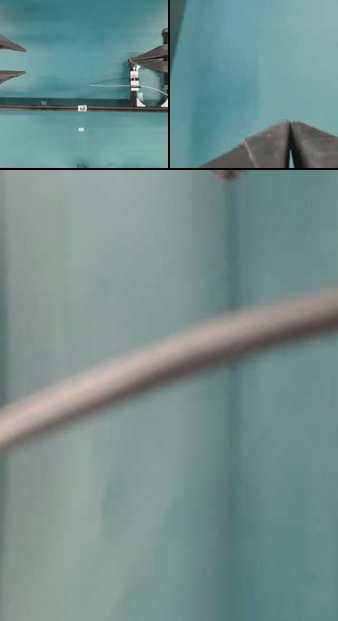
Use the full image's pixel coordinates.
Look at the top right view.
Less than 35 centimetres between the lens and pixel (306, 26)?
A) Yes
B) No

B

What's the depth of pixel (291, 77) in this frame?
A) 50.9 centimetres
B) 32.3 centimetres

A

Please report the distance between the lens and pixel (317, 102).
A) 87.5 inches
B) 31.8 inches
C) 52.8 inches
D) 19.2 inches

D

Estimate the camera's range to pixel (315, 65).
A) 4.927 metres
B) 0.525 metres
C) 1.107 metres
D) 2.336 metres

B

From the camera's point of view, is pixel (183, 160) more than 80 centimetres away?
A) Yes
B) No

B

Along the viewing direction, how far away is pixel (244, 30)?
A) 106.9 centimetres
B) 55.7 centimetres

B

